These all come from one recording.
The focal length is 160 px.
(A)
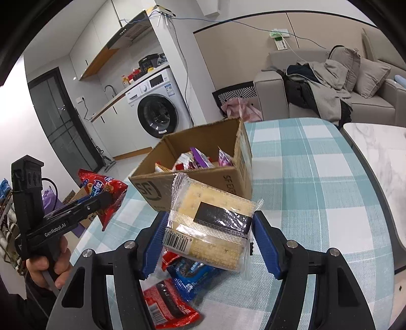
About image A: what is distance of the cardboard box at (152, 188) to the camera The cardboard box at (152, 188) is at a depth of 28.7 cm.
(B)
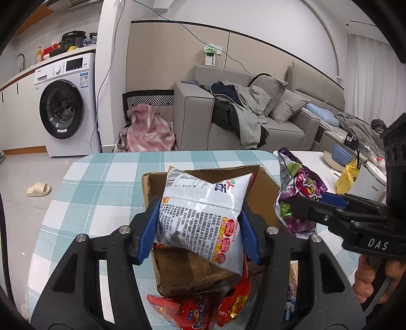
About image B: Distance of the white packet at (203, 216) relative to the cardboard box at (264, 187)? A straight line from the cardboard box at (264, 187) to the white packet at (203, 216) would be 26.4 cm long.
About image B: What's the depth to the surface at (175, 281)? The surface at (175, 281) appears at a camera distance of 21.7 cm.
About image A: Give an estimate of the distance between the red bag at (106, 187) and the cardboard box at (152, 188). Going straight from the red bag at (106, 187) to the cardboard box at (152, 188) covers 9.7 cm.
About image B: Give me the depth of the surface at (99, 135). Along the camera's viewing axis, the surface at (99, 135) is 133.4 cm out.
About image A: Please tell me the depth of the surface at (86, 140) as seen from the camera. The range from the camera to the surface at (86, 140) is 232.3 cm.
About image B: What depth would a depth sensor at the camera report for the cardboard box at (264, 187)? The cardboard box at (264, 187) sits 31.7 cm from the camera.
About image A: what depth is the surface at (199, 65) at Seen from the camera, the surface at (199, 65) lies at a depth of 168.7 cm.
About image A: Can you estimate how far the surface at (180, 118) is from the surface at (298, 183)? The 3D distance between the surface at (298, 183) and the surface at (180, 118) comes to 166.5 cm.
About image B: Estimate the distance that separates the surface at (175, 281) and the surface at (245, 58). The segment joining the surface at (175, 281) and the surface at (245, 58) has a length of 256.0 cm.
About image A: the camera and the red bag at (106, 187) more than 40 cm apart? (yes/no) no
